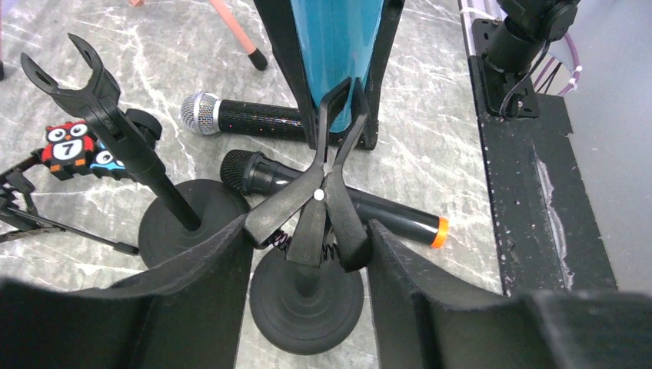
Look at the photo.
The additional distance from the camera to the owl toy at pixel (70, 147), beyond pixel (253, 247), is 0.230 m.
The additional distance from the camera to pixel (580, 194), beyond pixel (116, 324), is 0.339 m.
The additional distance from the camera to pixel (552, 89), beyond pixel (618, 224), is 0.102 m.
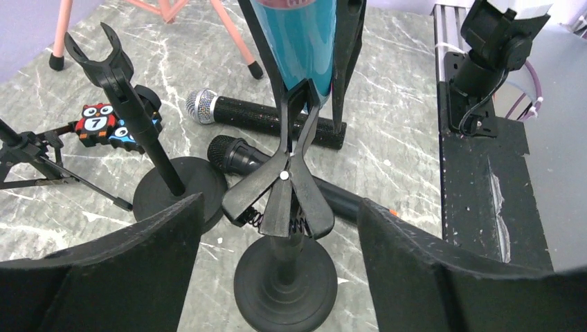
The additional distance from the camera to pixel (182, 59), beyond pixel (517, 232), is 0.182 m.
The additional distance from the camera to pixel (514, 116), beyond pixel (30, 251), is 0.135 m.
